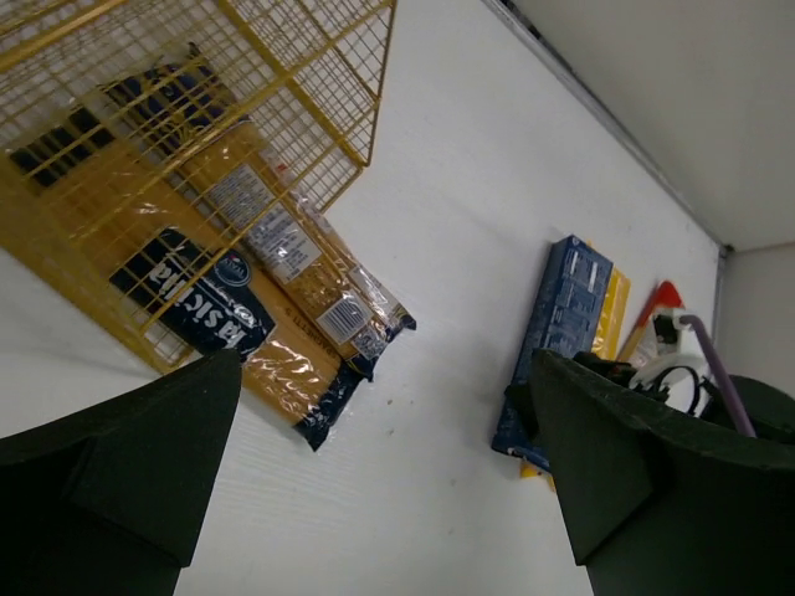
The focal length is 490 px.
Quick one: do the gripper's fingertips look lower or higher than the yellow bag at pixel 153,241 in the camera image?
lower
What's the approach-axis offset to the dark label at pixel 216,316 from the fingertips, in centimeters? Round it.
13 cm
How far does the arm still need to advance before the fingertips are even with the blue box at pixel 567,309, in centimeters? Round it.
26 cm
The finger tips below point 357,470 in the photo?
no
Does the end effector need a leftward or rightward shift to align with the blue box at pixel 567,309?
right
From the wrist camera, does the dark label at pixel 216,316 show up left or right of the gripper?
left
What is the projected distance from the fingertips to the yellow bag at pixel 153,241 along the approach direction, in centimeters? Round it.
15 cm
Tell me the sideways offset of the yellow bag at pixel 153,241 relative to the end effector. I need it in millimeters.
158 mm left
